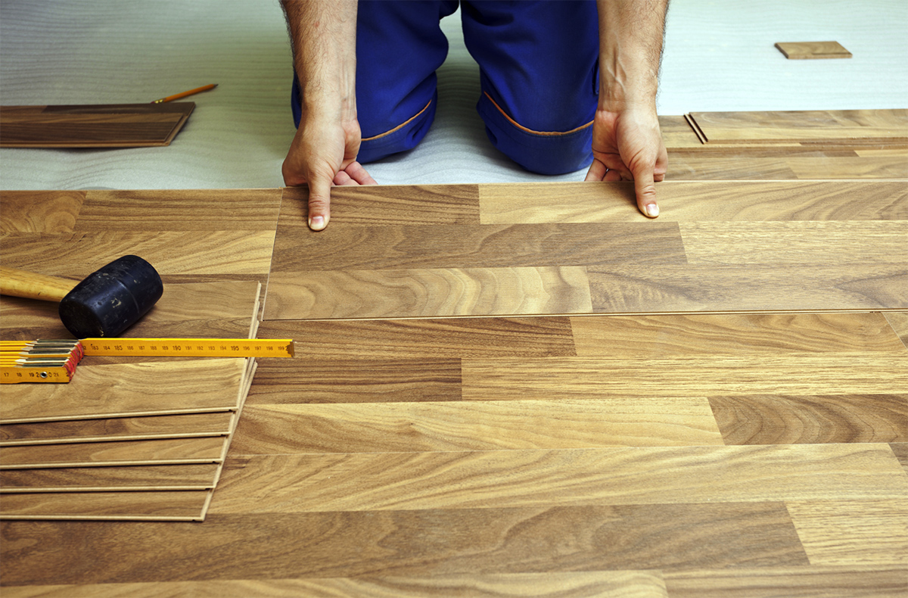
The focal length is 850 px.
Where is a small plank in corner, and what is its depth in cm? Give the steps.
Location: (813, 50)
Edges: (775, 46), (850, 52)
Size in pixels = sqrt((850 - 775)**2 + (52 - 46)**2) = 75 px
Physical size ~ 11.5 cm
Depth = focal length * physical size / size in pixels = 850 * 11.5 / 75 = 130.3 cm
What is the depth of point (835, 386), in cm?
68.6
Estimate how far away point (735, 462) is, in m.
0.636
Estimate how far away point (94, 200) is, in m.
0.837
